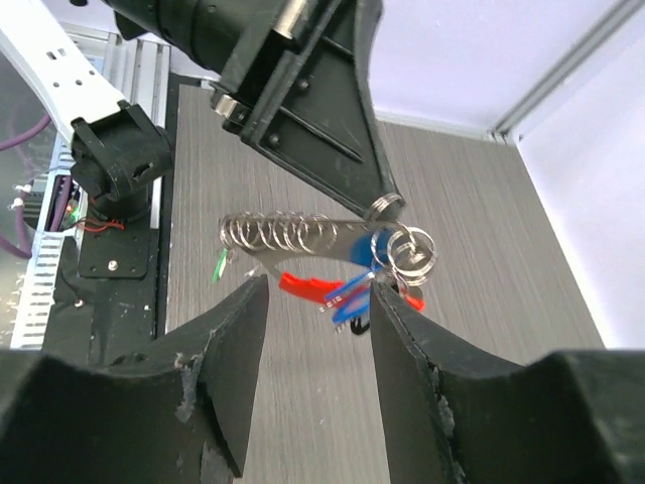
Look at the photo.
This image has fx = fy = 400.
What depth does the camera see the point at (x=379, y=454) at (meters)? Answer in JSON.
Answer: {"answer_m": 0.455}
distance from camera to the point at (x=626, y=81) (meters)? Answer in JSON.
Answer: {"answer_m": 0.678}
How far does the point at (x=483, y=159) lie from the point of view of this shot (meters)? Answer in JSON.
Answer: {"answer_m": 0.799}
